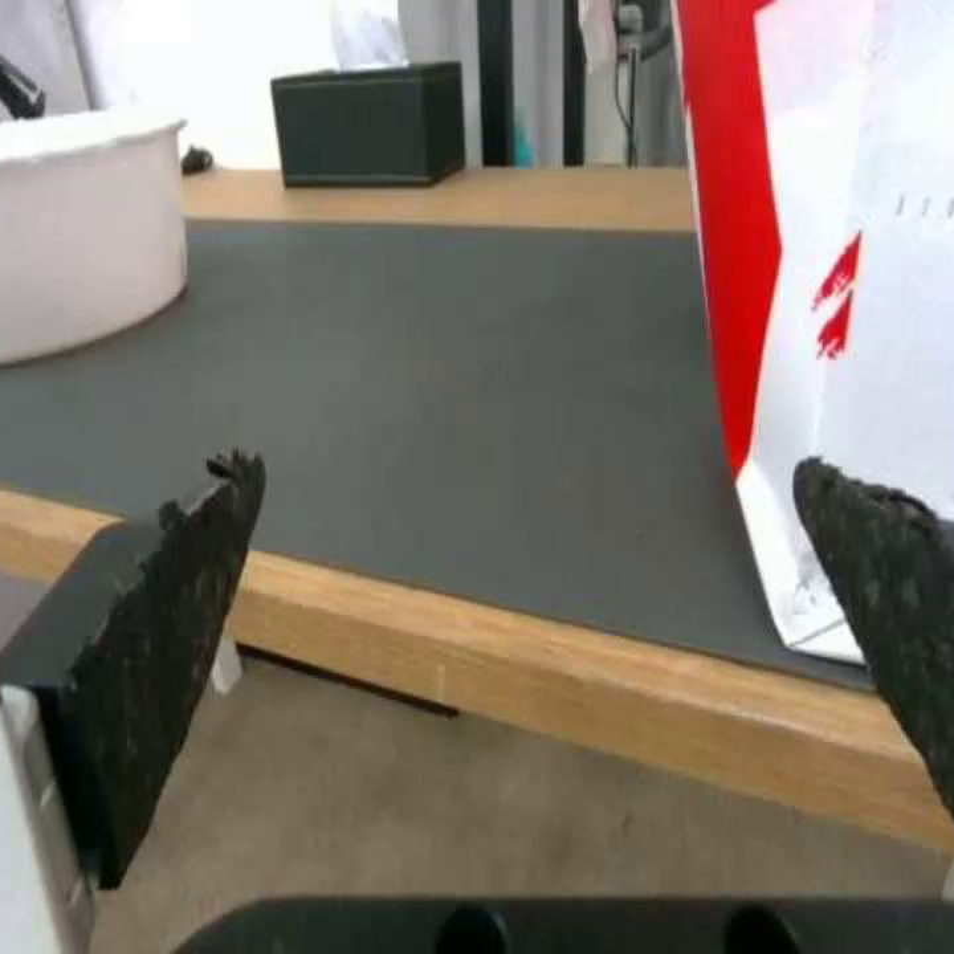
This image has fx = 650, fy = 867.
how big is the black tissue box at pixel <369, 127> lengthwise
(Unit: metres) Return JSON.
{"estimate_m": 0.223}
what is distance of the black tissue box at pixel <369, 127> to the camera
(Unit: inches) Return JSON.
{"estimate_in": 28.6}
